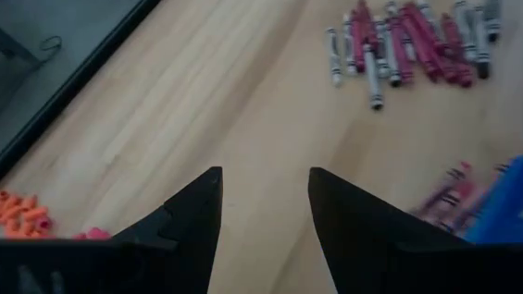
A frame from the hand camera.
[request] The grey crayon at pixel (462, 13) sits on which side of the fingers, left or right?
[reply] Hmm, right.
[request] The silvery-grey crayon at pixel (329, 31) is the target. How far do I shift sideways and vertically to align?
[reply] About 8.9 cm to the right and 4.5 cm up.
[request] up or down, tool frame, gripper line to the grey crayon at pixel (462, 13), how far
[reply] Estimate: 6.4 cm up.
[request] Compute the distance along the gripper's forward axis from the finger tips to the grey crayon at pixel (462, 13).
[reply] Roughly 21.0 cm.
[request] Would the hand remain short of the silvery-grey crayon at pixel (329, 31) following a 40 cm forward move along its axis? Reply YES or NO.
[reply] NO
